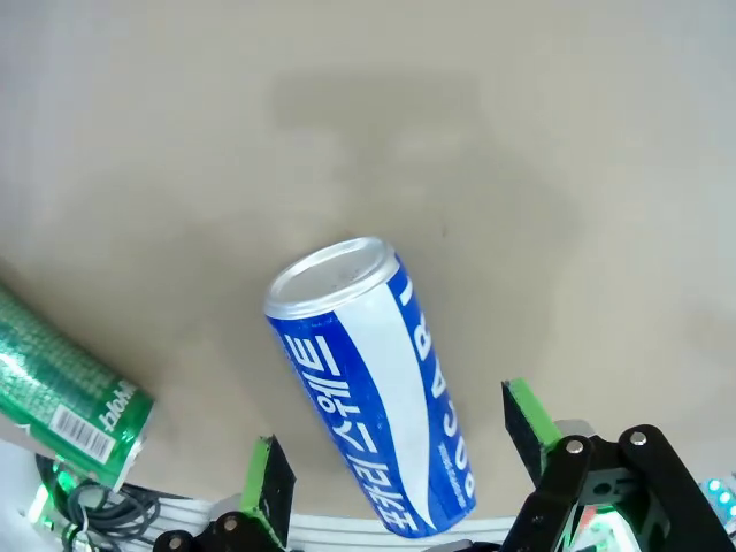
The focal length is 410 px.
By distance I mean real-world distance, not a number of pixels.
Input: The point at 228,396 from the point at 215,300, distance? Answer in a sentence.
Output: The segment joining the point at 228,396 and the point at 215,300 has a length of 5.4cm.
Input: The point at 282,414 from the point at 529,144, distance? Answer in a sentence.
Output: The segment joining the point at 282,414 and the point at 529,144 has a length of 17.5cm.
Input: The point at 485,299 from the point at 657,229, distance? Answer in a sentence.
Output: The segment joining the point at 485,299 and the point at 657,229 has a length of 9.7cm.
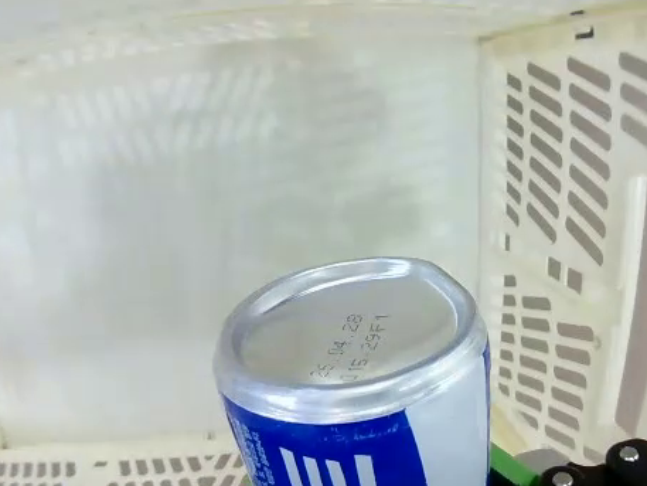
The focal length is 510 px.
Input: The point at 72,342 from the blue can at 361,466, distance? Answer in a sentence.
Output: The segment joining the point at 72,342 and the blue can at 361,466 has a length of 26.6cm.
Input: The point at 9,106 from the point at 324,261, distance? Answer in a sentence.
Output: The segment joining the point at 9,106 and the point at 324,261 has a length of 20.8cm.
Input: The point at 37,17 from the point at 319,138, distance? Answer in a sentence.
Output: The segment joining the point at 37,17 and the point at 319,138 has a length of 16.9cm.
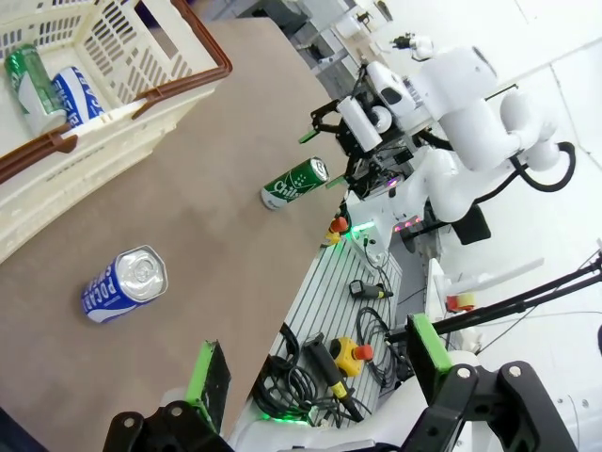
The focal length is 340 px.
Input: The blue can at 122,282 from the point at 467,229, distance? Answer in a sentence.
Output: The segment joining the blue can at 122,282 and the point at 467,229 has a length of 368.1cm.
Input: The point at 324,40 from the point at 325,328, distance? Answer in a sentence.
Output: The segment joining the point at 324,40 and the point at 325,328 has a length of 424.5cm.
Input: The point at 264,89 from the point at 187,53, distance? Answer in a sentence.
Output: The segment joining the point at 264,89 and the point at 187,53 has a length of 49.6cm.
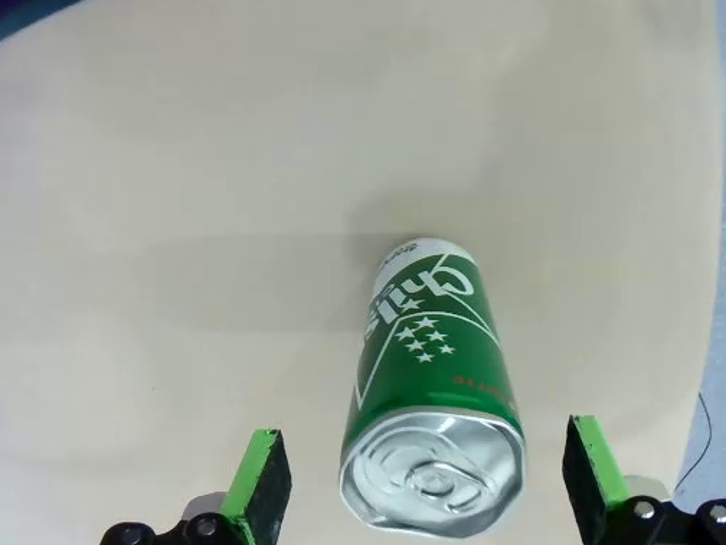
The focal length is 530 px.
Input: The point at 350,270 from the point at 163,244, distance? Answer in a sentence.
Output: The segment joining the point at 350,270 and the point at 163,244 has a length of 11.4cm.
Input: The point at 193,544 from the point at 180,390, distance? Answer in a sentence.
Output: The segment joining the point at 193,544 and the point at 180,390 has a length of 26.3cm.
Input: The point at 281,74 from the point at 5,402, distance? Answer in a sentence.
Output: The segment joining the point at 281,74 and the point at 5,402 has a length of 37.4cm.
